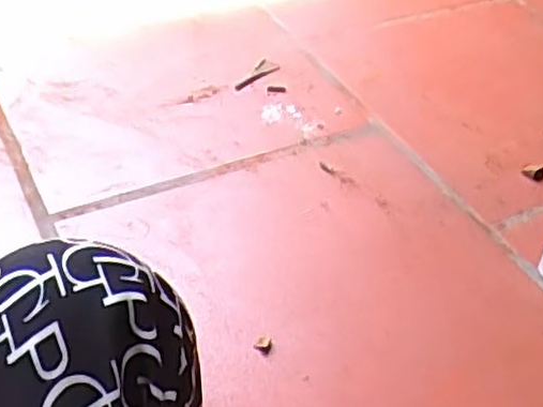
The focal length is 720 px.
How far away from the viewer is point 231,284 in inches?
33.09

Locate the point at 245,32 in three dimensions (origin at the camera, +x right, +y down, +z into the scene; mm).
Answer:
(-42, -276, 1163)

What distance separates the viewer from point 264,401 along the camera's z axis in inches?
28.99

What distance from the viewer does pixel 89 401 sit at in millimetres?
302

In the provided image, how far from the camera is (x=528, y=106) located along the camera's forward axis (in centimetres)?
118.6

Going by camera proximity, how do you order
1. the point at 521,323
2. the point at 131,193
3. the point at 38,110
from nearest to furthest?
1. the point at 521,323
2. the point at 131,193
3. the point at 38,110

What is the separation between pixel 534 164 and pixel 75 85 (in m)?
0.705

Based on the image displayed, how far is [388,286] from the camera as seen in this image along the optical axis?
875 millimetres

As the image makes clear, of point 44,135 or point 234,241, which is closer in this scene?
point 234,241

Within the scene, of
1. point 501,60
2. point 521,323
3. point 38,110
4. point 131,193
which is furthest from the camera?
point 501,60

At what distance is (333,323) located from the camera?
81.5cm

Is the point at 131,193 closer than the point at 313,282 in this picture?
No

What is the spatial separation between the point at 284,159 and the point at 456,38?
0.502 m

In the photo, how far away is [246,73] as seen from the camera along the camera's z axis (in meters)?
1.220

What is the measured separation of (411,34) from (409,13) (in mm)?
65

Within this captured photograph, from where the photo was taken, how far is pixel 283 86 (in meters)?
1.143

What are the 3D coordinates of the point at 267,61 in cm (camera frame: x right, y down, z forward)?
(-0.7, -23.4, 118.5)

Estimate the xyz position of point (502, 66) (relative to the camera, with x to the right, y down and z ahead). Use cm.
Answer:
(41.2, -24.3, 127.4)

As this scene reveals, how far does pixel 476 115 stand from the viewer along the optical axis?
1151mm

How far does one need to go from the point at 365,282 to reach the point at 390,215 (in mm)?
127

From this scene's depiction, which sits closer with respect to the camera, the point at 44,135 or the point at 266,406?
the point at 266,406

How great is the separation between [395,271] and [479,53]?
586 millimetres

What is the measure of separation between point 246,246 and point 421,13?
0.717 metres
